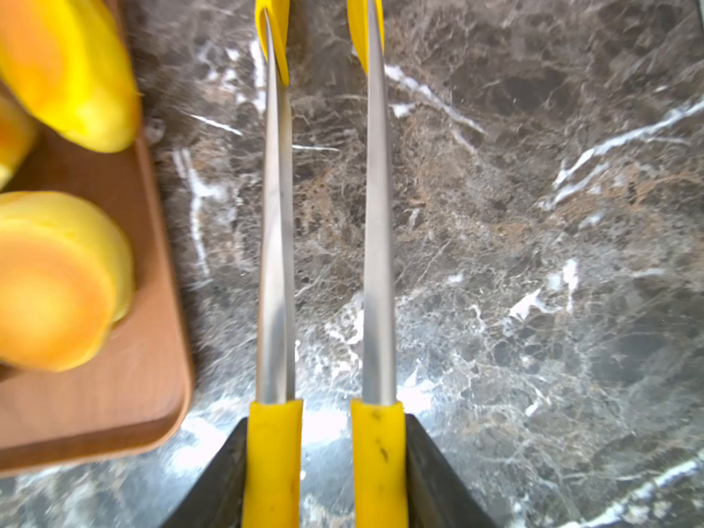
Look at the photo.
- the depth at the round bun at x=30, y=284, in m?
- It's 0.117 meters away.
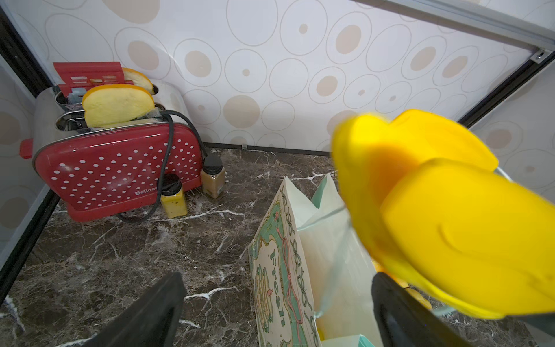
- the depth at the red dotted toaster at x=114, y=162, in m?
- It's 0.331 meters away.
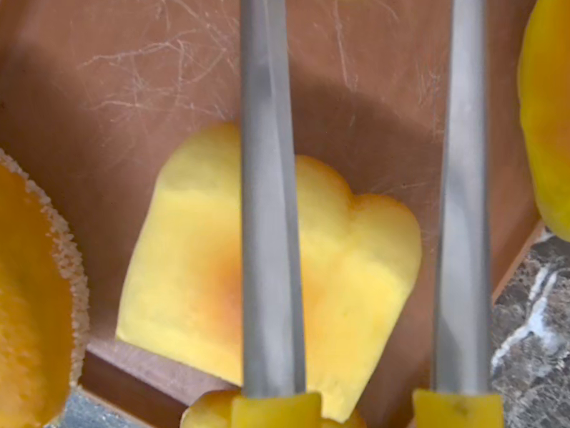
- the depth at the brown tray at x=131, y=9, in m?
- It's 0.208 meters away.
